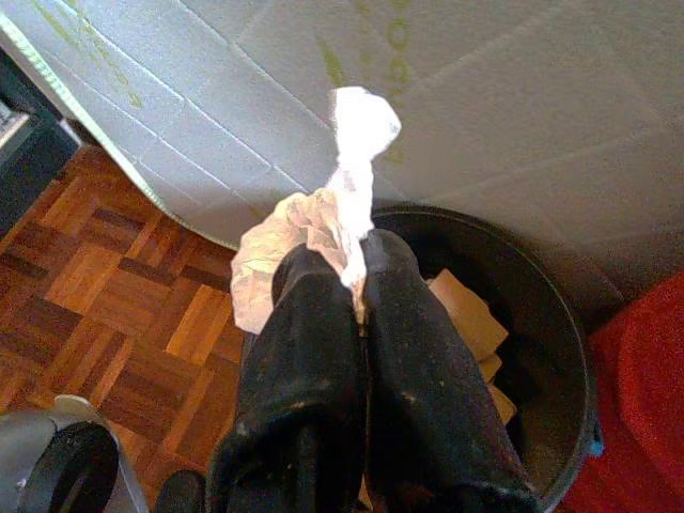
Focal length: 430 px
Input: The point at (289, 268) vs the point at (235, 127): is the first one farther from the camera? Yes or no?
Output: No
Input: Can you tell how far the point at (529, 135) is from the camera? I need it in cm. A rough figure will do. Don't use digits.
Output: Twenty-nine centimetres
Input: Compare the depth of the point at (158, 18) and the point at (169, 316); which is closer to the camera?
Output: The point at (158, 18)
